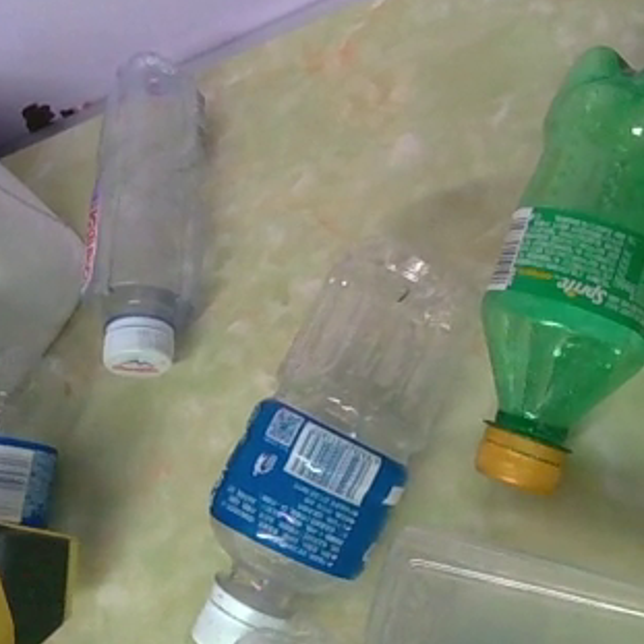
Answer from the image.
Which side of the image centre is crowded by the white-capped bottle @ (145,218), right or left?
=> left
In a 1x2 grid whose cells are indexed by decreasing x, which cell contains the white-capped bottle @ (145,218), column 1 or column 0?
=> column 1
